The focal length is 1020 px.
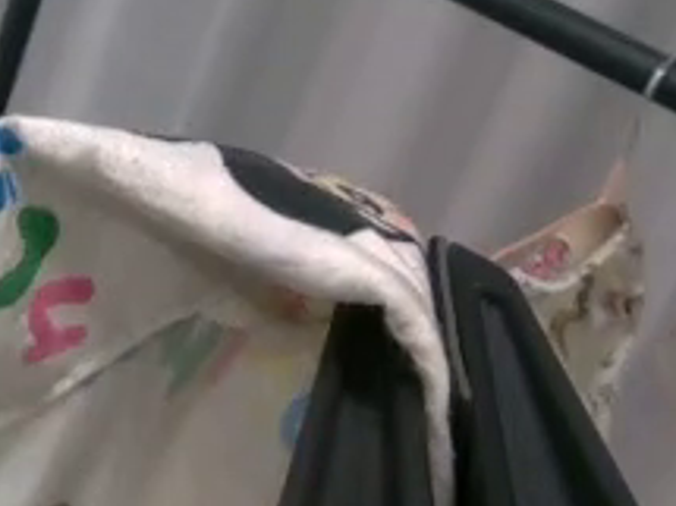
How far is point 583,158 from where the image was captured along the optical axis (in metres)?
1.185

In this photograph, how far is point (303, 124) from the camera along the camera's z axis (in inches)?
52.66

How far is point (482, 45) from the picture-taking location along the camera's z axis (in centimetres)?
120.9

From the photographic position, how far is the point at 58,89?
58.36 inches

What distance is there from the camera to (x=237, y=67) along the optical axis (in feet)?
4.458

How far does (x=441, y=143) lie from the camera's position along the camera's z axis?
4.146 feet

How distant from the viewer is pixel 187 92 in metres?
1.394

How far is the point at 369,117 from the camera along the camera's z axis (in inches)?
51.05

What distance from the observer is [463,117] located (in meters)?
1.245

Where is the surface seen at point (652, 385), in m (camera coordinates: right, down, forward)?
(0.368, 0.155, 1.187)
